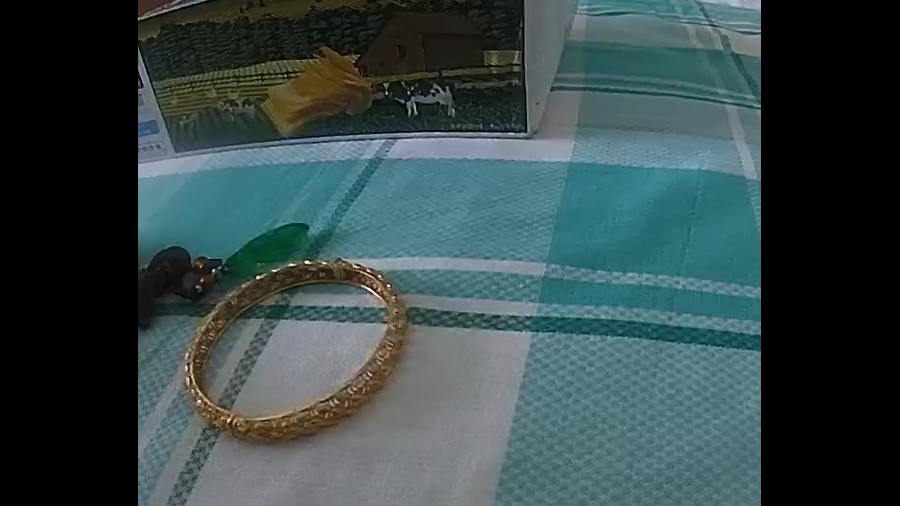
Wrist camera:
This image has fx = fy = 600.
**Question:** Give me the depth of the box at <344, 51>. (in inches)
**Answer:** Approximately 9.6in

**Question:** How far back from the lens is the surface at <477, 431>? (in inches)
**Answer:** Approximately 5.4in

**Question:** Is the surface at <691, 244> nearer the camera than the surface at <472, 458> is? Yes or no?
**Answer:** No

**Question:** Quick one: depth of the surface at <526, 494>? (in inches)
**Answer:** Approximately 4.8in

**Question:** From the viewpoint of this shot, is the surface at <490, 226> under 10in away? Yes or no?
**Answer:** Yes

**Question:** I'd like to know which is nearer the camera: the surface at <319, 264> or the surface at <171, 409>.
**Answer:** The surface at <171, 409>

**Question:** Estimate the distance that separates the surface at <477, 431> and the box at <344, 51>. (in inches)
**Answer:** Approximately 7.0in

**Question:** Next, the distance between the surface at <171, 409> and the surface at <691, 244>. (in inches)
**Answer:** Approximately 6.8in

